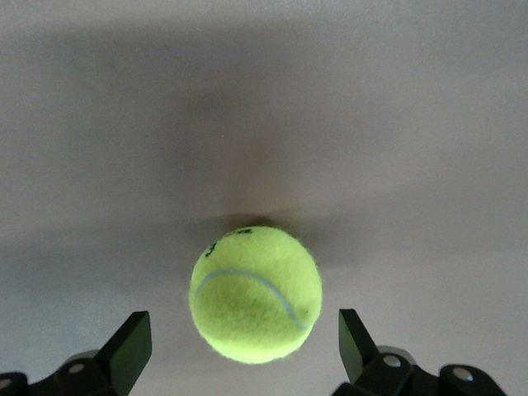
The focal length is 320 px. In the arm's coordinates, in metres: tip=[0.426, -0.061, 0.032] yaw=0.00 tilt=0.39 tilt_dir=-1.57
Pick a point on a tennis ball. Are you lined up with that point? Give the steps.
Tennis ball: at (256, 293)
Spot straight below the gripper: (245, 315)
Offset right in the picture ~ 0.006 m
Offset up in the picture ~ 0.022 m
Picture right, in the arm's axes = (cos(yaw), sin(yaw)) = (cos(0.00), sin(0.00)) = (1.000, 0.000)
Picture up, in the arm's axes = (-sin(yaw), cos(yaw)) = (0.000, 1.000)
Move = offset right * picture right + offset up * picture up = 0.006 * (1.000, 0.000) + 0.022 * (0.000, 1.000) = (0.006, 0.022) m
New position = tip + move = (0.426, -0.061) + (0.006, 0.022) = (0.432, -0.039) m
Length of the move = sqrt(0.006**2 + 0.022**2) = 0.023 m
Lined up (within 0.02 m)? 0.023 >= 0.02, so no
